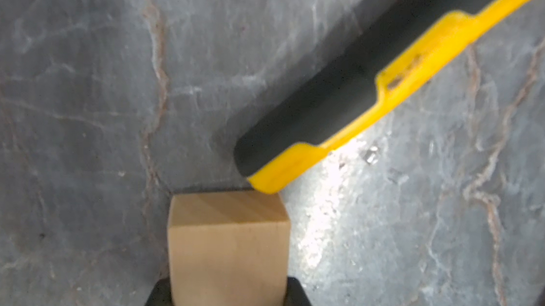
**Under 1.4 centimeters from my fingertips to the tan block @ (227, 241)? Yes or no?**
no

